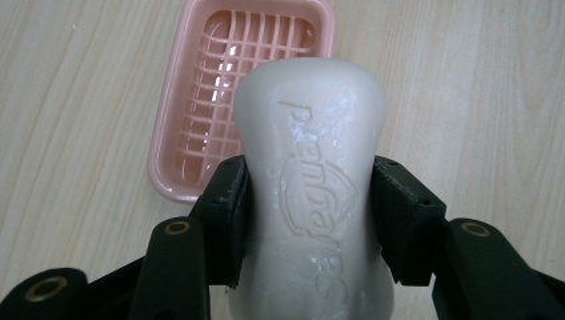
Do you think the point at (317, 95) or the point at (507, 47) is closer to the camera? The point at (317, 95)
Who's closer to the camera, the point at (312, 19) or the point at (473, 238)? The point at (473, 238)
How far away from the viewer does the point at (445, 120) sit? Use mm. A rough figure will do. 173 millimeters
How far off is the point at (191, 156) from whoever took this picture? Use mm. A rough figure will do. 161 millimeters
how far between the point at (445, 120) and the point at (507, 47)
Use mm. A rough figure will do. 61 millimeters
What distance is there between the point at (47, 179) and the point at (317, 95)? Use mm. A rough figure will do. 192 millimeters
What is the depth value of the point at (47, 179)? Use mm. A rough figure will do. 181 millimeters
